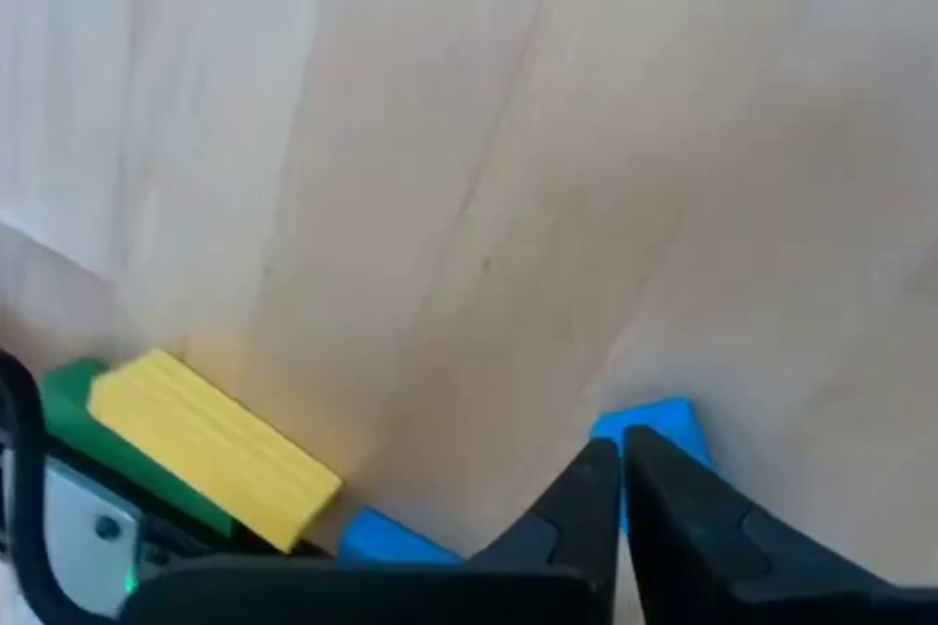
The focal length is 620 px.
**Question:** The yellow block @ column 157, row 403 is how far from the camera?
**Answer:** 189 mm, roughly.

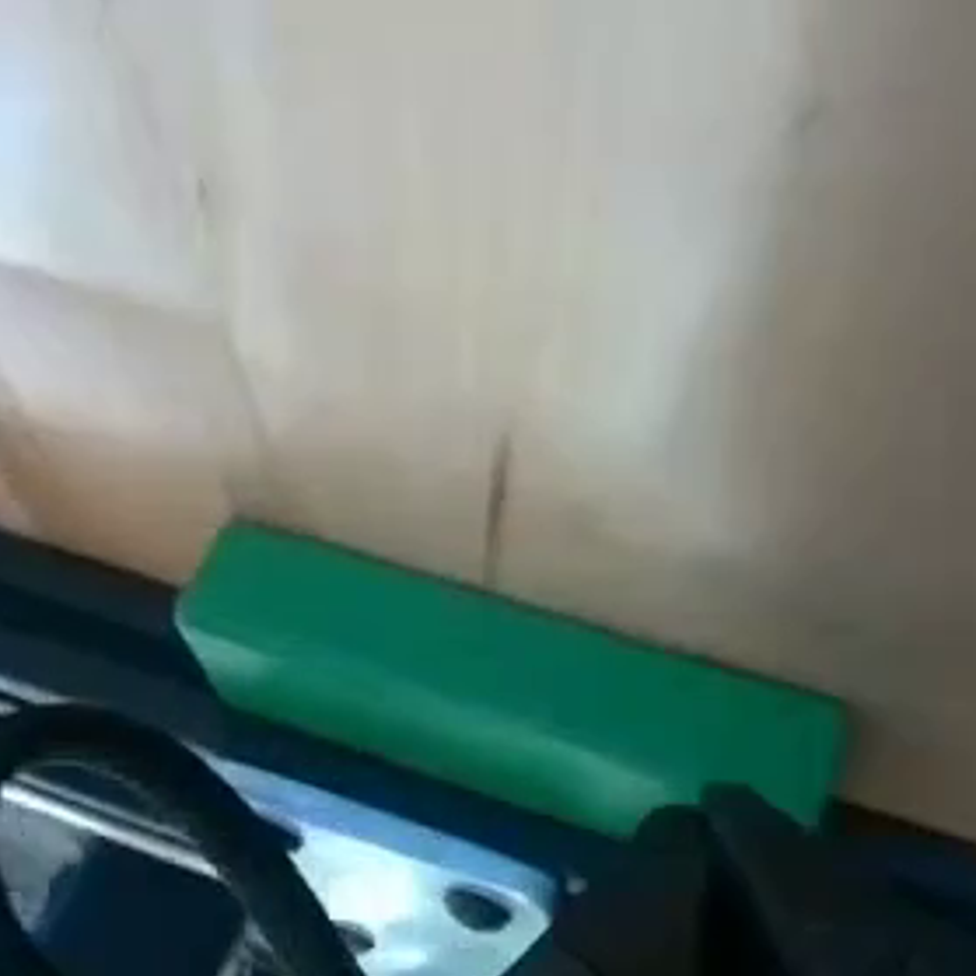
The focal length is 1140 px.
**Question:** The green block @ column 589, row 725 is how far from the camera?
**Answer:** 127 mm, roughly.

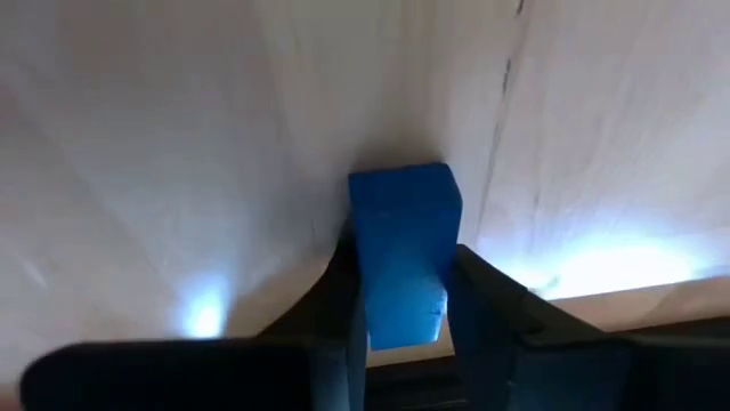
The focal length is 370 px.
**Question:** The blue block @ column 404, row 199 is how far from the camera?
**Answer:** 79 mm, roughly.

